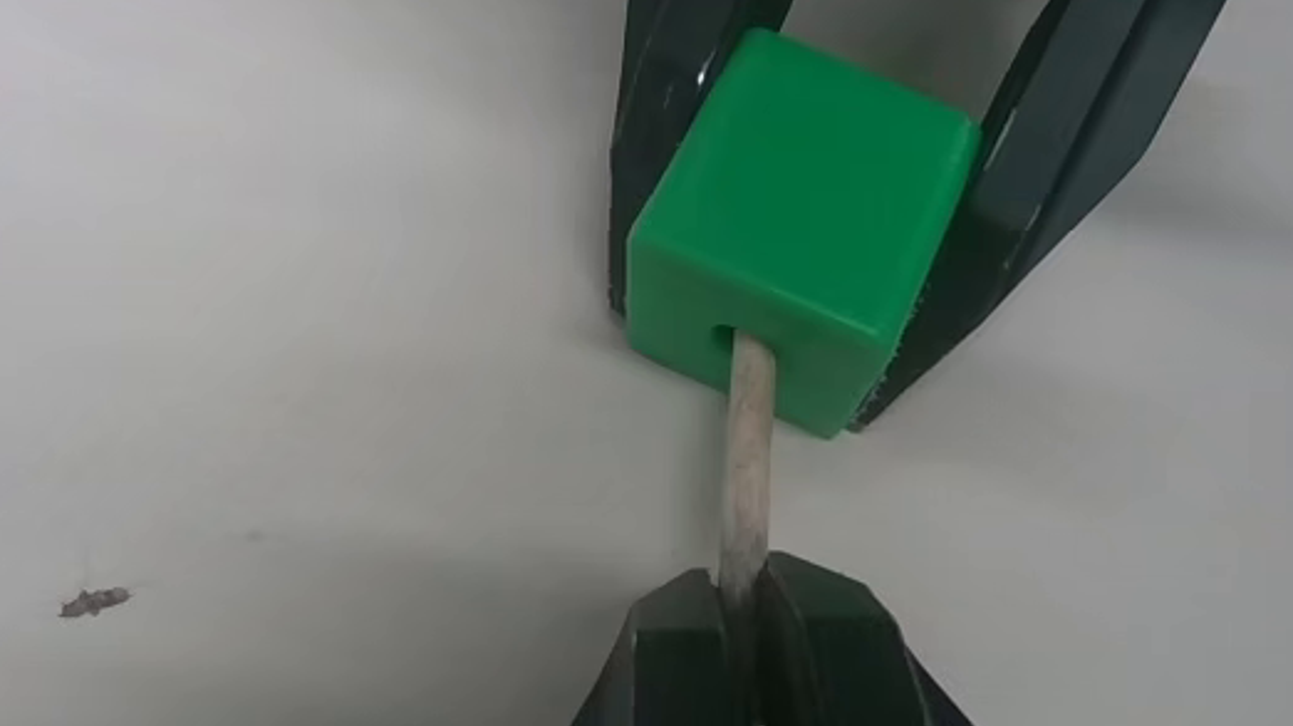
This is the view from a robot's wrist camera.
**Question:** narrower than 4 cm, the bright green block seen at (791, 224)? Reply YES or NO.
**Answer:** YES

